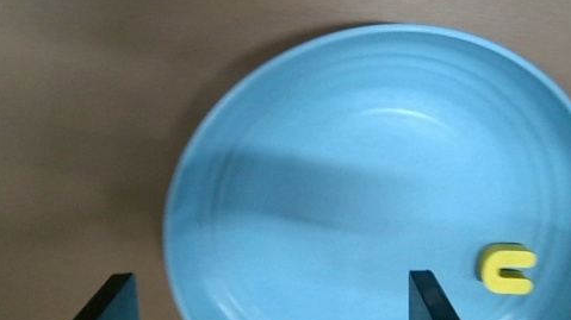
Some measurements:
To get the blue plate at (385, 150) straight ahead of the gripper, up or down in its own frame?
up

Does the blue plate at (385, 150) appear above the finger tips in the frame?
yes

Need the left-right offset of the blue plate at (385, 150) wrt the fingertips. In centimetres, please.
4.9 cm to the right

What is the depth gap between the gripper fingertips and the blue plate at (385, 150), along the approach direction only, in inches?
2.1 in

